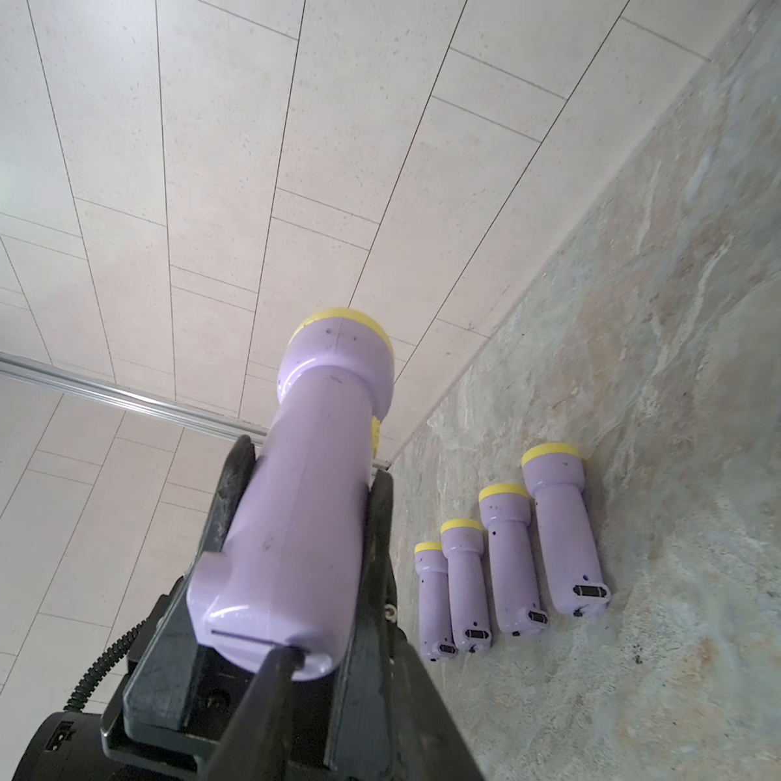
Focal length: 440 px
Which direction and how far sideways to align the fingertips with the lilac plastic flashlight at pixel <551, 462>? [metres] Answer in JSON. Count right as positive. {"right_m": 0.179}
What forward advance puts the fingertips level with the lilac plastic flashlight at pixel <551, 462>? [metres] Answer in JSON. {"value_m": 0.250}
